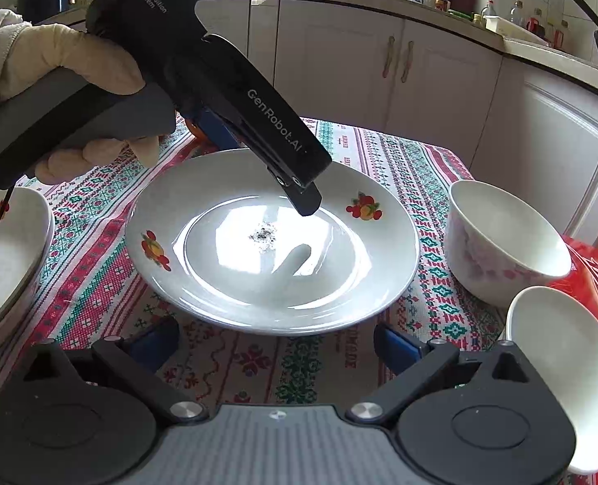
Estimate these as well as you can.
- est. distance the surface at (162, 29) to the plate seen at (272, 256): 0.15 m.
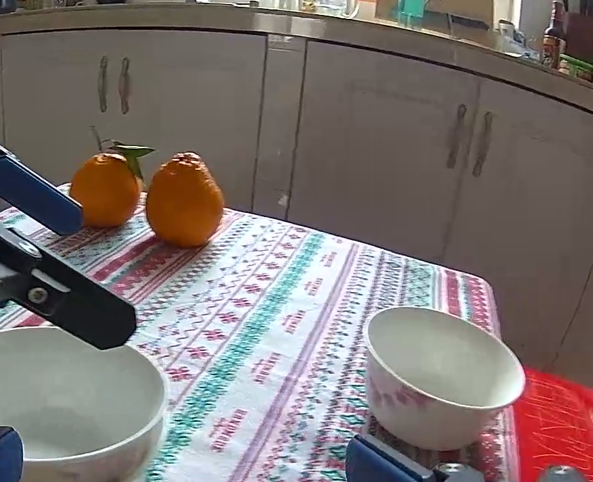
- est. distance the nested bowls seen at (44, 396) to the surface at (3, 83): 1.30 m.
